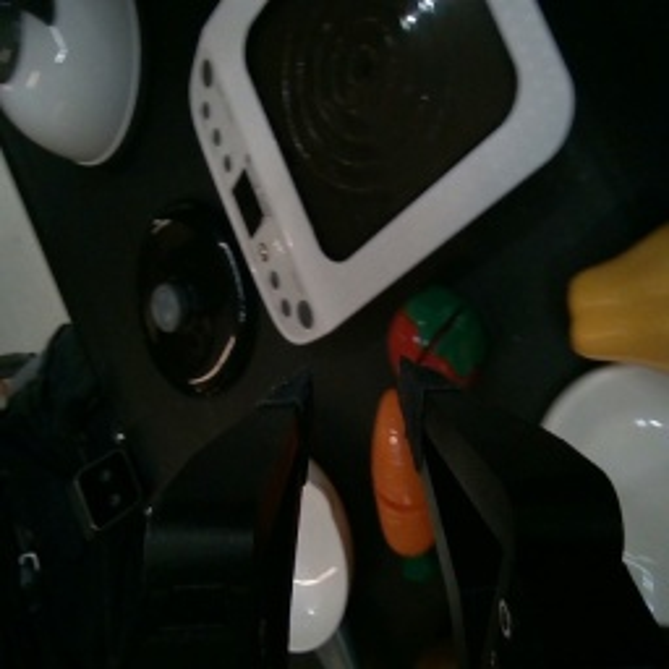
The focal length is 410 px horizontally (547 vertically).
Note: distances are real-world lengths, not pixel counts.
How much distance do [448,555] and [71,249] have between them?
0.417 metres

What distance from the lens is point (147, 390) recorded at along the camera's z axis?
36.6 cm

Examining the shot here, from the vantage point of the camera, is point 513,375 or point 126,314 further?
point 126,314

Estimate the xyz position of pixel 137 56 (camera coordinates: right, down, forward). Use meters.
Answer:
(-0.152, -0.158, 0.309)

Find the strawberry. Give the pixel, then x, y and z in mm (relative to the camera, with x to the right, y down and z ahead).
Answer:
(440, 338), at (52, 2, 205)

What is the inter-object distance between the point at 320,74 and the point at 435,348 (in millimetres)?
127

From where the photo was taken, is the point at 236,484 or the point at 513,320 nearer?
the point at 236,484

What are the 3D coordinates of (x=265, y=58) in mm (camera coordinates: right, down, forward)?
(-41, -118, 234)

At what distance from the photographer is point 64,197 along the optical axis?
0.390 m

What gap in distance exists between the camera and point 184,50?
12.14 inches

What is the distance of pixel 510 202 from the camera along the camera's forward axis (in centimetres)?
22.1

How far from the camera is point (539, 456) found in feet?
0.266

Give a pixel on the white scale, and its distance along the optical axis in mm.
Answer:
(364,134), 216 mm

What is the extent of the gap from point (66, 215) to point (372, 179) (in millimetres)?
330

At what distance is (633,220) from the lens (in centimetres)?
19.8

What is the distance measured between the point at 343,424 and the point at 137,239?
0.716ft

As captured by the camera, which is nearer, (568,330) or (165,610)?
(165,610)

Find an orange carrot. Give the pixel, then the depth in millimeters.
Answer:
(393,479), 228 millimeters

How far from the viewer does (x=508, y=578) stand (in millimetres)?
74

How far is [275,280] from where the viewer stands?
10.07 inches
